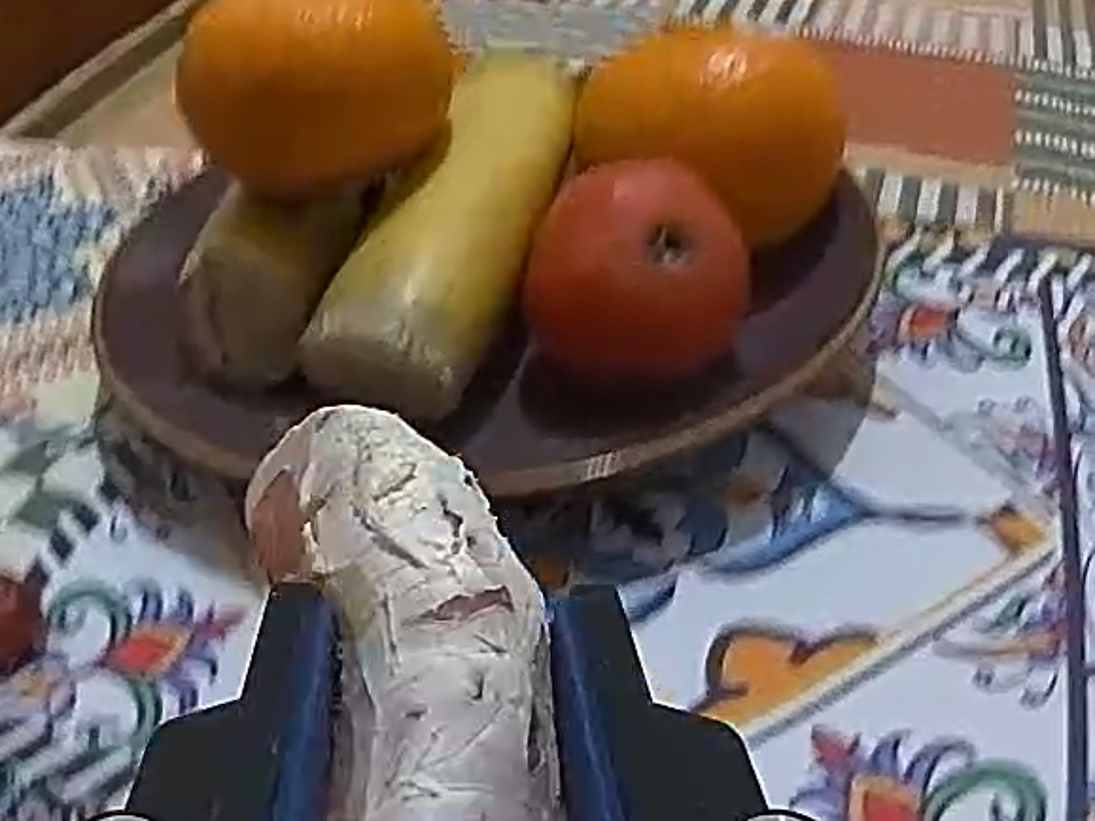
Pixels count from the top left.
> Swinging the camera to the right, is the patterned cloth near [1056, 80] lost from view later or earlier than the middle of the current shot?
later
> Seen through the front of a slide of this image, which side holds the patterned cloth near [1056, 80], left or right?
right
